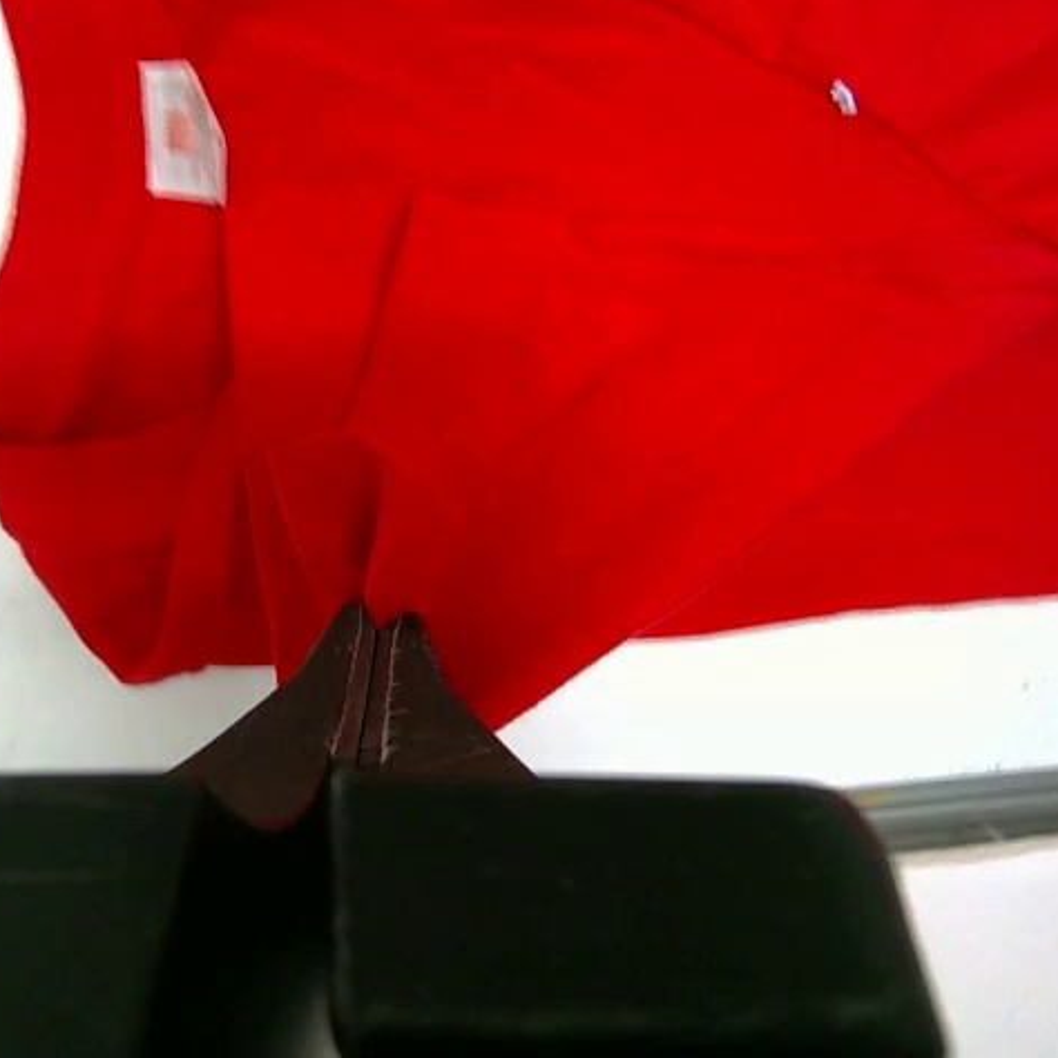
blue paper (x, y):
blue paper not visible
